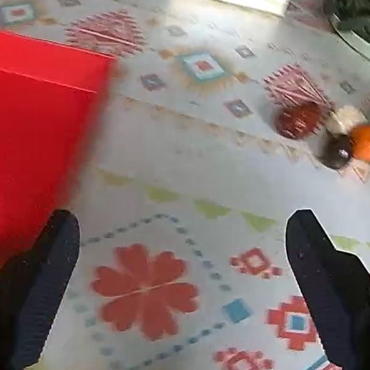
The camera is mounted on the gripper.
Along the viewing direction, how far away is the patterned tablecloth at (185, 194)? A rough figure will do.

About 9 in.

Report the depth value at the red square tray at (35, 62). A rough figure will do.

About 10 in.

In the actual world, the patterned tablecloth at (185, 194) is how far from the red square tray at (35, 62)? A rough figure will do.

About 5 in.

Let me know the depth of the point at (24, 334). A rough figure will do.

About 3 in.

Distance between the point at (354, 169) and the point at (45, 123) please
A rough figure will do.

About 9 in.

